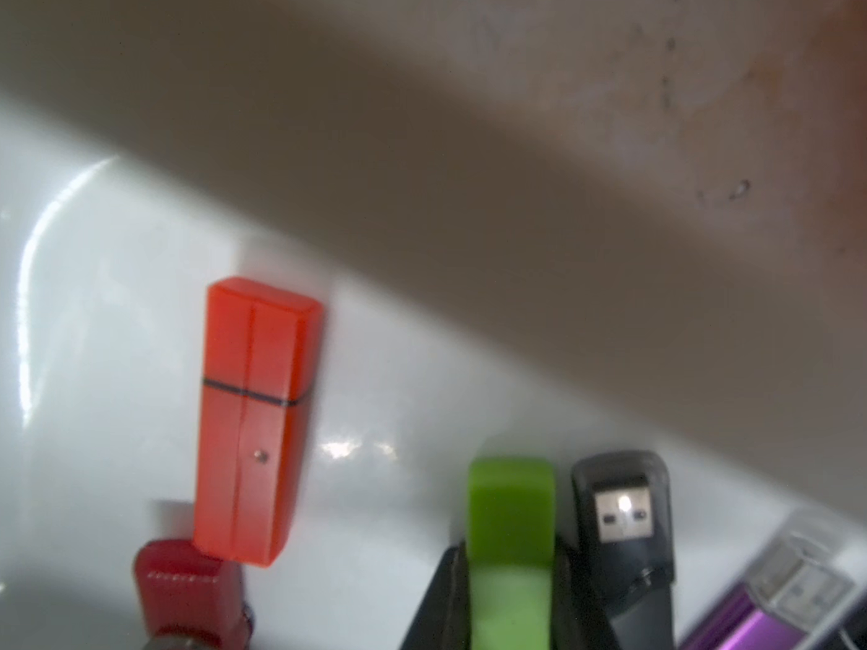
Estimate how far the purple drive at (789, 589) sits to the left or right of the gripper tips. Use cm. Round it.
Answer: 7 centimetres to the right, more or less.
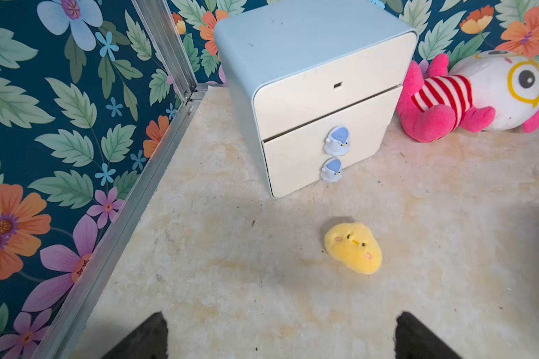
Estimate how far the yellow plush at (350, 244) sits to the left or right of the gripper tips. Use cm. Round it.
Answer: 7 centimetres to the right, more or less.
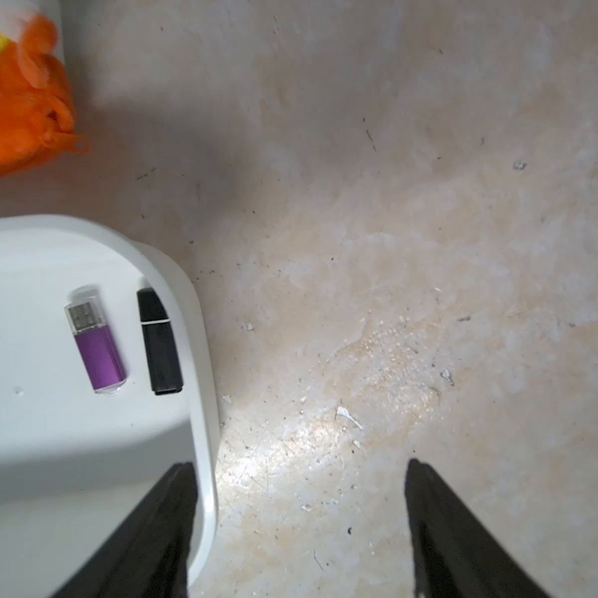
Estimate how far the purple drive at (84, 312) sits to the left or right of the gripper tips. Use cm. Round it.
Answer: 11 centimetres to the left, more or less.
